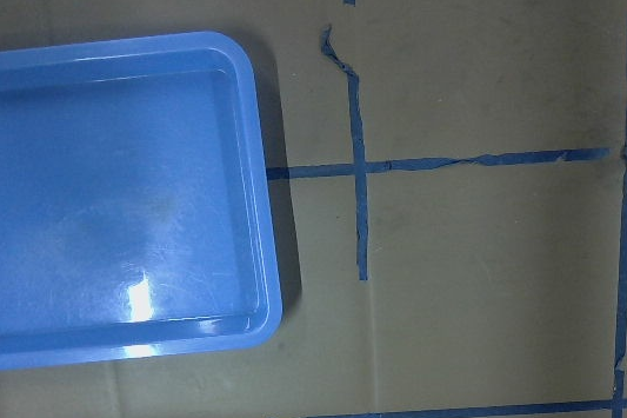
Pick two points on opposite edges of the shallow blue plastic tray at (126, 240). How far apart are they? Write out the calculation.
Real size ≈ 26.2 cm
Edges: (103, 43), (131, 356)
Size in pixels = √((131 - 103)² + (356 - 43)²) = 314 px
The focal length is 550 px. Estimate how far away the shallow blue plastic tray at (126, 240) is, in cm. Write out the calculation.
Distance = focal length × real size / size in pixels = 550 × 26.2 / 314 = 45.9 cm
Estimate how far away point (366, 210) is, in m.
0.488
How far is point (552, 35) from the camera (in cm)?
45.8
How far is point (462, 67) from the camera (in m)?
0.463
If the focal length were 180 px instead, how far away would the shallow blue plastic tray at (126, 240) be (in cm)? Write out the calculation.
Distance = focal length × real size / size in pixels = 180 × 26.2 / 314 = 15.0 cm
